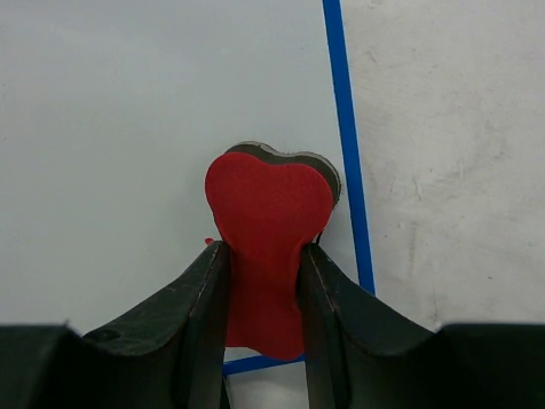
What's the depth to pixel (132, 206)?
6.4 in
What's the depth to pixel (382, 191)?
9.2 in
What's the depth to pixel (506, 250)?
8.7 in
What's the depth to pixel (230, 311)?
5.7 in
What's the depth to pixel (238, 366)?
7.7 in
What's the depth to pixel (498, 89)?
10.0 in
